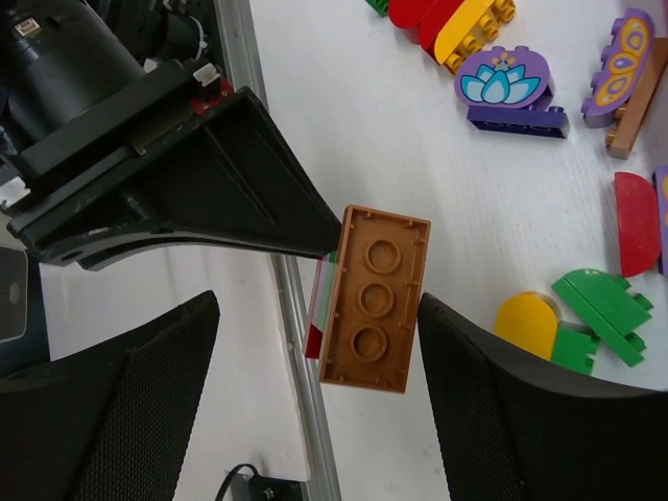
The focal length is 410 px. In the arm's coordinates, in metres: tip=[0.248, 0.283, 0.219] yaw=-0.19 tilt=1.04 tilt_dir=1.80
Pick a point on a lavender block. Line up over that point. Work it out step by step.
Lavender block: pixel (624, 57)
Going straight down, the gripper lands at: (335, 299)
Gap right in the image ≈ 0.098 m
Gap up in the image ≈ 0.138 m
Image right, in the arm's axes = (cos(yaw), sin(yaw)) = (cos(-0.19), sin(-0.19)) = (0.982, -0.189)
Image up, in the arm's axes = (-sin(yaw), cos(yaw)) = (0.189, 0.982)
Move = gap right * image right + gap up * image up = 0.098 * (0.982, -0.189) + 0.138 * (0.189, 0.982) = (0.122, 0.117) m
Goal = tip + move = (0.248, 0.283) + (0.122, 0.117) = (0.370, 0.400) m
Length of the move = sqrt(0.122^2 + 0.117^2) = 0.169 m
Lined up already (within 0.02 m)? 0.169 >= 0.02, so no
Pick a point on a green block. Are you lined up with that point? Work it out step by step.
Green block: pixel (576, 341)
Going straight down, the gripper lands at: (335, 299)
Gap right in the image ≈ 0.073 m
Gap up in the image ≈ -0.033 m
Image right, in the arm's axes = (cos(yaw), sin(yaw)) = (cos(-0.19), sin(-0.19)) = (0.982, -0.189)
Image up, in the arm's axes = (-sin(yaw), cos(yaw)) = (0.189, 0.982)
Move = gap right * image right + gap up * image up = 0.073 * (0.982, -0.189) + (-0.033) * (0.189, 0.982) = (0.065, -0.046) m
Goal = tip + move = (0.248, 0.283) + (0.065, -0.046) = (0.313, 0.237) m
Length of the move = sqrt(0.065^2 + (-0.046)^2) = 0.080 m
Lined up (within 0.02 m)? 0.080 >= 0.02, so no
